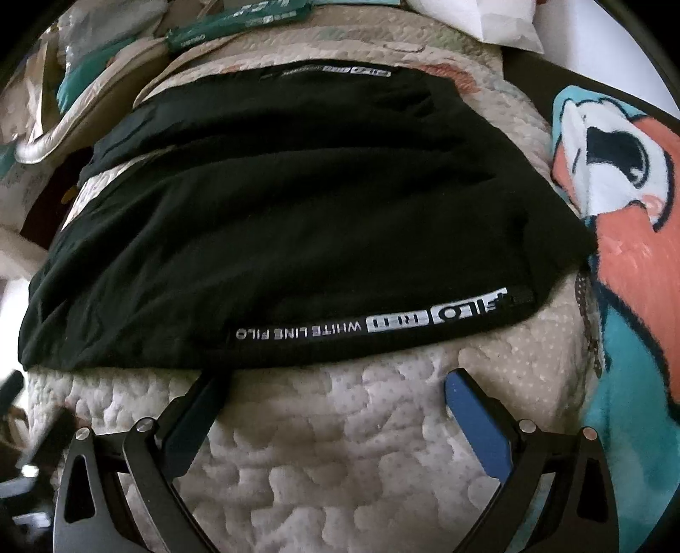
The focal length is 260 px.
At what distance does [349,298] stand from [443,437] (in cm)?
7.9

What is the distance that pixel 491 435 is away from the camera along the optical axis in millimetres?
65

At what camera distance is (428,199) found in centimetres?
14.7

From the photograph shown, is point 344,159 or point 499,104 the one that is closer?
point 344,159

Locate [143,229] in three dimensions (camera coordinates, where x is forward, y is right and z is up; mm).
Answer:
(128, -121, 40)

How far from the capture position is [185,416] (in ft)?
0.238

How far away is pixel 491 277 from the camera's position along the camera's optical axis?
0.126m

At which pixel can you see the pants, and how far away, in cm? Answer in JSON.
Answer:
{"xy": [297, 204], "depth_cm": 13.9}

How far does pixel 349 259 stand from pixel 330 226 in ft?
0.072

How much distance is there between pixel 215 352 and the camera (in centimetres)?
10.2

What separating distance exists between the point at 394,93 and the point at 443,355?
224 millimetres

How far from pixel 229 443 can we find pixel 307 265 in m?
0.091

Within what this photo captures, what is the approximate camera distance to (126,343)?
95mm

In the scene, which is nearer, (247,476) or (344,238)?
(247,476)

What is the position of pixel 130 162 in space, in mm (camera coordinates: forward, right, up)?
(158, -185, 117)

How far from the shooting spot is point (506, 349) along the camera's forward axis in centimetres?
11.4

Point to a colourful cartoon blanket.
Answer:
(630, 255)

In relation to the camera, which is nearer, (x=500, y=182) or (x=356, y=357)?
(x=356, y=357)

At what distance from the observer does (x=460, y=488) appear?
83 millimetres
